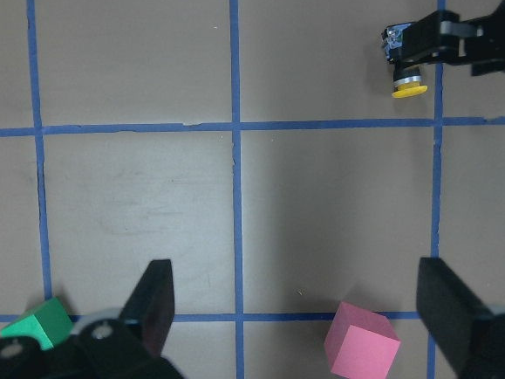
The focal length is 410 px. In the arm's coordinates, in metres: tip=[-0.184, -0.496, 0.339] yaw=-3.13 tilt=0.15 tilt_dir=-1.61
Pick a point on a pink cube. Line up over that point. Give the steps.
Pink cube: pixel (361, 344)
Where the gripper would land: (279, 184)
Offset right in the picture ≈ 0.086 m
Offset up in the picture ≈ -0.173 m
Picture right, in the arm's axes = (cos(yaw), sin(yaw)) = (cos(-3.13), sin(-3.13)) = (-1.000, -0.012)
Picture up, in the arm's axes = (-sin(yaw), cos(yaw)) = (0.012, -1.000)
Move = offset right · picture right + offset up · picture up = 0.086 · (-1.000, -0.012) + (-0.173) · (0.012, -1.000) = (-0.088, 0.172) m
New position = tip + move = (-0.184, -0.496) + (-0.088, 0.172) = (-0.272, -0.324) m
Length of the move = √((-0.088)² + 0.172²) = 0.193 m
Lined up already (within 0.02 m)? 0.193 ≥ 0.02, so no
